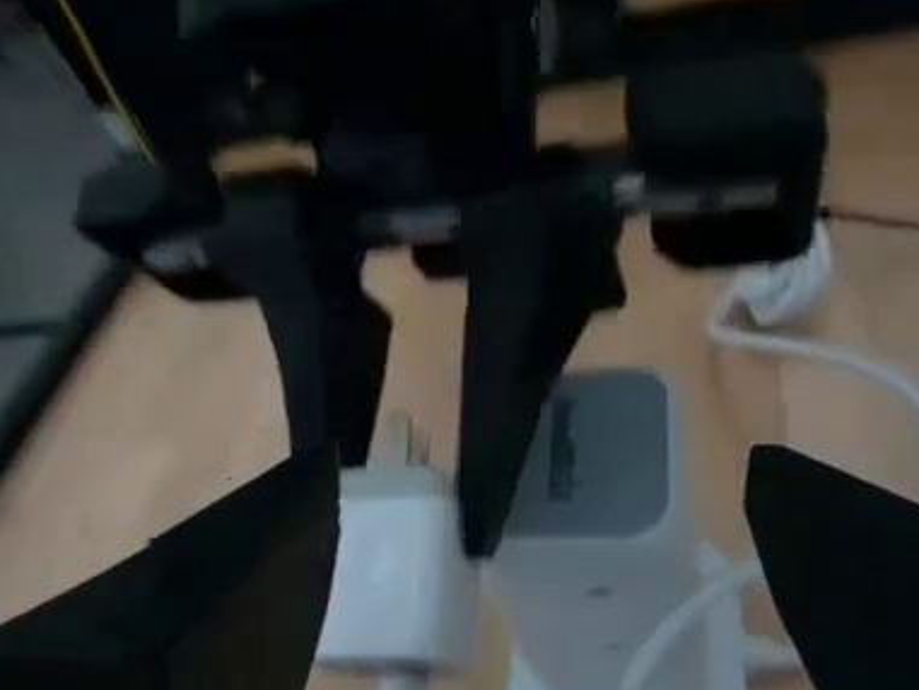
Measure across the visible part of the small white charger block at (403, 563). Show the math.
Real span ~ 3.9 cm
Edge pixels: (394, 669), (413, 467)
Span in the image = sqrt((413 - 394)**2 + (669 - 467)**2) = 203 px
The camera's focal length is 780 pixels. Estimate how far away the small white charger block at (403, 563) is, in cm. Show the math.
Distance from the camera = focal length * real span / span in the image = 780 * 3.9 / 203 = 15.0 cm
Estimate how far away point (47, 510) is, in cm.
46.9
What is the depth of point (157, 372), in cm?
53.3
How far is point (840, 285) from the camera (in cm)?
42.0
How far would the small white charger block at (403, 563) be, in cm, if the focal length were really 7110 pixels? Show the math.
Distance from the camera = focal length * real span / span in the image = 7110 * 3.9 / 203 = 136.6 cm
